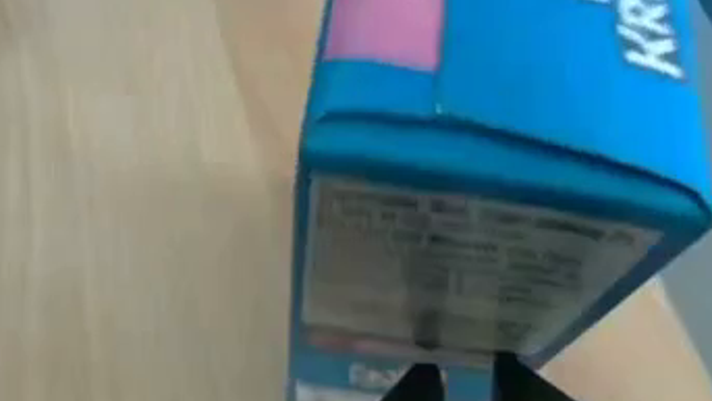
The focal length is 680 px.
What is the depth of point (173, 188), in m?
0.19
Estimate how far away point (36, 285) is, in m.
0.17
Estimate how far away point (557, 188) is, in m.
0.07
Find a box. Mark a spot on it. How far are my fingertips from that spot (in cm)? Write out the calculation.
Where the fingertips would meet: at (476, 382), depth ≈ 10.9 cm
Box: at (507, 179), depth ≈ 6.8 cm
Forward = object depth - fingertip depth = 6.8 - 10.9 = -4.1 cm
Right of the fingertips ≈ -0.1 cm
Down from the fingertips ≈ -2.7 cm
Total distance = √(forward² + right² + down²) = √((-4.1)² + (-0.1)² + (-2.7)²) = 4.9 cm
